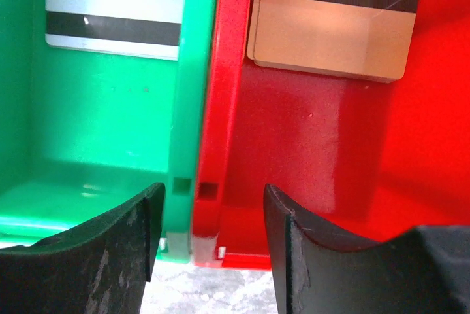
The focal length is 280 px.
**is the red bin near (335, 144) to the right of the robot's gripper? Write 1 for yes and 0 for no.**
1

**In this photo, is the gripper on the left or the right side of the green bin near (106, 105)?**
Right

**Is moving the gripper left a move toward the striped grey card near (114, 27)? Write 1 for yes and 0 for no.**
1

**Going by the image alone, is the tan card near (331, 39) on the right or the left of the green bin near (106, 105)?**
Right

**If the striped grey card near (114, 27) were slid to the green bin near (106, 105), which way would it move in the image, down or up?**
Down

